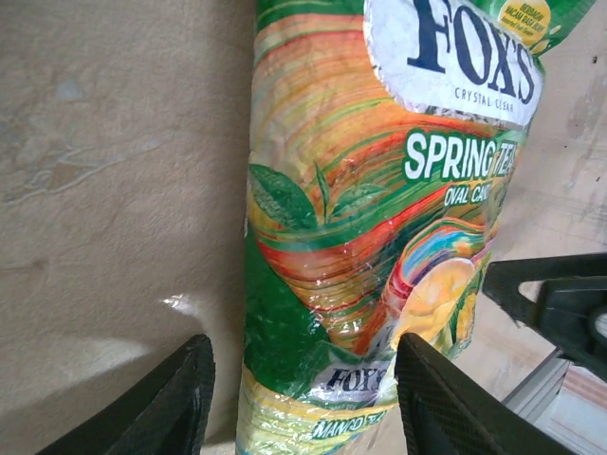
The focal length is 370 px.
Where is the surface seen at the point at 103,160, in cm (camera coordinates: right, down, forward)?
(-3.8, -1.2, 7.1)

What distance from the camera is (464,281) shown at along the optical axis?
0.390ft

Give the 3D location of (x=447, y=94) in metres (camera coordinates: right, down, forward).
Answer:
(0.034, -0.030, 0.085)

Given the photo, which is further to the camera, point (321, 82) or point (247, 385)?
point (247, 385)

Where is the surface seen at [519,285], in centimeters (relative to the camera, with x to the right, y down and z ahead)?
(9.7, 2.7, 16.2)

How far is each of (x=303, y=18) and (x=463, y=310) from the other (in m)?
0.110

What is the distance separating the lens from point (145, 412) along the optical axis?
0.062 m

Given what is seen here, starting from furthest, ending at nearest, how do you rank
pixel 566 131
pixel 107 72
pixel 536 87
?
pixel 566 131, pixel 536 87, pixel 107 72

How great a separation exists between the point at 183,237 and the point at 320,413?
0.057 meters

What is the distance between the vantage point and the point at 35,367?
74mm

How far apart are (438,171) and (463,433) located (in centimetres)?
5.6

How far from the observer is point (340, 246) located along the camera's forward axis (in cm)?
7.9

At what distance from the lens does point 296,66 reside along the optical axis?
6.9 centimetres

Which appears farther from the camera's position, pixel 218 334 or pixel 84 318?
pixel 218 334

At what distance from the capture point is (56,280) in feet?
0.236

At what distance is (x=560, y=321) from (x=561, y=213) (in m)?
0.197

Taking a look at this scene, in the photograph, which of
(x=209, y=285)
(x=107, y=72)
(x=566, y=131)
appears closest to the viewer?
(x=107, y=72)

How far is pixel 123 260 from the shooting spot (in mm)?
79

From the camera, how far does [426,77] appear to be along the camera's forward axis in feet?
0.264

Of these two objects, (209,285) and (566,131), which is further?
(566,131)

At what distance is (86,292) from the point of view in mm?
76

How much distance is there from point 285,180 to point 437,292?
0.061 meters

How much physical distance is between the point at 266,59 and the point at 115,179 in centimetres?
3.8
